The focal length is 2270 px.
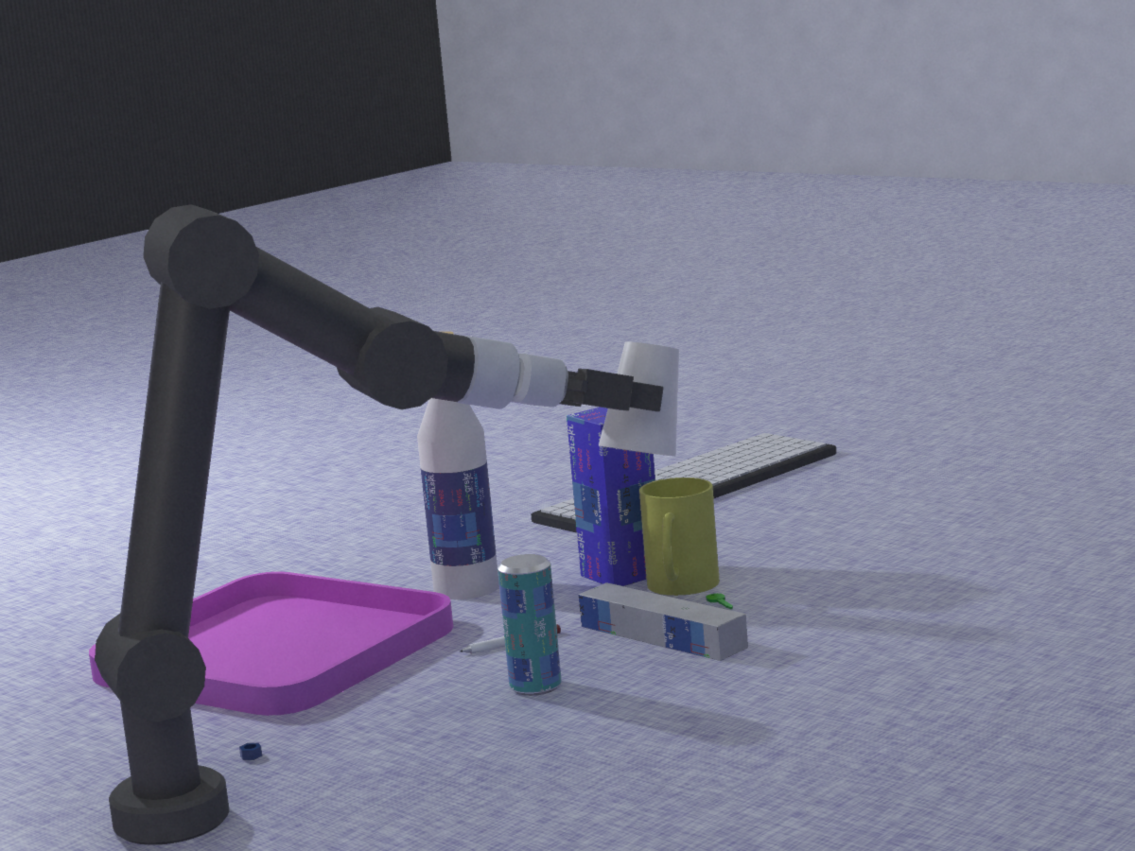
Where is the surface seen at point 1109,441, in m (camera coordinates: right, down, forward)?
(0.713, 0.021, 2.980)

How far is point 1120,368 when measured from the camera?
335.6cm

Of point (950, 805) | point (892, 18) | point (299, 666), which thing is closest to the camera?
point (950, 805)

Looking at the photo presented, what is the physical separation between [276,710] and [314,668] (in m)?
0.124

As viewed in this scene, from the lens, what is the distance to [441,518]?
2.557 m

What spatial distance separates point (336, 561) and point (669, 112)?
3.199 metres

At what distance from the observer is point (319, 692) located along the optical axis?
7.513ft

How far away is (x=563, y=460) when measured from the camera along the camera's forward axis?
312.2 centimetres

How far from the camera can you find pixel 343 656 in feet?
7.923

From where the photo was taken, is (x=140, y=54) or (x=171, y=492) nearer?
(x=171, y=492)

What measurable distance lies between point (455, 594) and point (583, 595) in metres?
0.202

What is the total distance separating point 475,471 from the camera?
8.363 feet

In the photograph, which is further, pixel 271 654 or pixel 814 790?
pixel 271 654

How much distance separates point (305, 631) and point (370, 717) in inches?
11.24

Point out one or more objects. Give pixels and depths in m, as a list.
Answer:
- box (664, 621): 2.355 m
- can (530, 624): 2.240 m

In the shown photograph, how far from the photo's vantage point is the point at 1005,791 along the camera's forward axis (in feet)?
6.376

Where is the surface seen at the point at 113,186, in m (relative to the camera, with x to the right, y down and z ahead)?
(-1.099, -0.578, 5.479)

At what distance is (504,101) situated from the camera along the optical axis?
20.137ft
